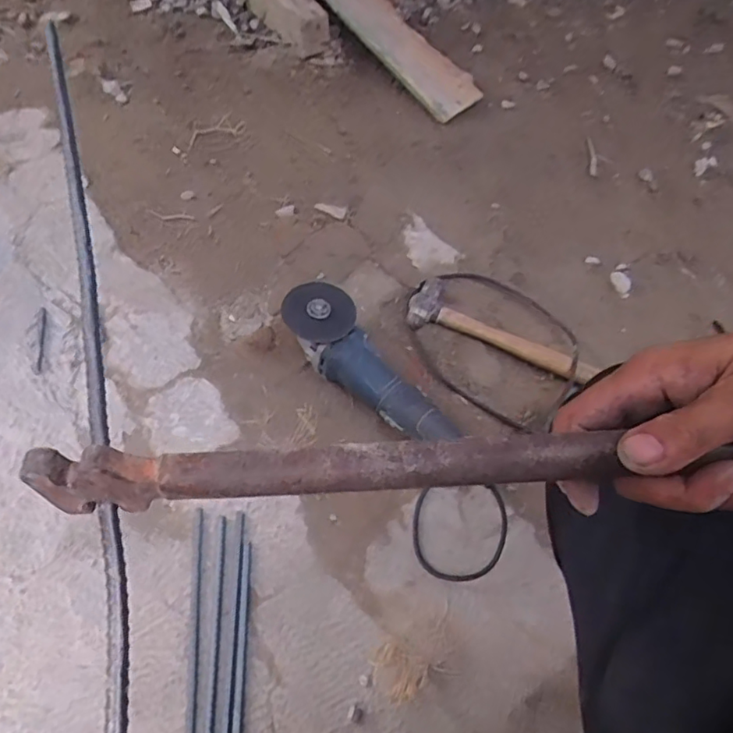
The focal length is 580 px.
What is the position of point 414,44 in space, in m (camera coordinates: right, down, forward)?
(0.098, -0.658, 1.181)

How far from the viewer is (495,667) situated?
0.61 m

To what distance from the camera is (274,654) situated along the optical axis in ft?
1.99

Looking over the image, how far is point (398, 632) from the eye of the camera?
24.17 inches

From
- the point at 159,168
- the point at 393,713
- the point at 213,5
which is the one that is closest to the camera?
the point at 393,713

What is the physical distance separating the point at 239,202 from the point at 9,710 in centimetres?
78.2

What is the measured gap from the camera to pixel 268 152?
3.590 ft

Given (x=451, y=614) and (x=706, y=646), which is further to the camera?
(x=451, y=614)

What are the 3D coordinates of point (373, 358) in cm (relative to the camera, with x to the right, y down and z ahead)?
(0.9, -1.0, 74.1)

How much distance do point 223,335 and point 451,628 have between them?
49.4cm

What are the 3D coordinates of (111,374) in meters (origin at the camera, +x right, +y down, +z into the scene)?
(-0.345, 0.011, 0.783)

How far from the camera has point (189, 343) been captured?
82.3 centimetres

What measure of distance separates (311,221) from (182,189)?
23.9 centimetres

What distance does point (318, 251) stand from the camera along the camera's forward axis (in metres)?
0.94

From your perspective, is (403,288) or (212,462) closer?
(212,462)

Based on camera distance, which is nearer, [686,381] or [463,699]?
[686,381]

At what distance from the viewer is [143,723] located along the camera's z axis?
57.0 cm

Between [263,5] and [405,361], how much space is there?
100.3 centimetres

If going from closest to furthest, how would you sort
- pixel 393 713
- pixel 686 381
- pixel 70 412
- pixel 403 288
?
pixel 686 381
pixel 393 713
pixel 70 412
pixel 403 288

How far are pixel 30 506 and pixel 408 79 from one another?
100.8 centimetres

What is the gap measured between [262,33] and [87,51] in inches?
14.79

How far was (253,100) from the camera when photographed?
45.81 inches

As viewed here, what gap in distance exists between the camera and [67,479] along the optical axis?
0.26m
